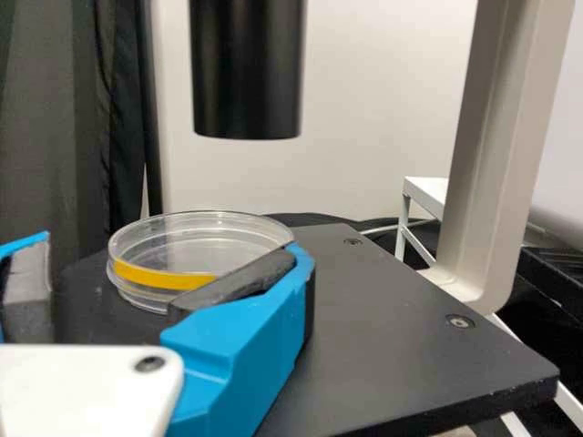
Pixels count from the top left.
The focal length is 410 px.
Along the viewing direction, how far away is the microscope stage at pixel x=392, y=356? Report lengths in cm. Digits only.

15.4

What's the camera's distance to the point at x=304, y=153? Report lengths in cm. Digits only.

91.8

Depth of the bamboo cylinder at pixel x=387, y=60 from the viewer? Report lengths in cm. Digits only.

bamboo cylinder not found

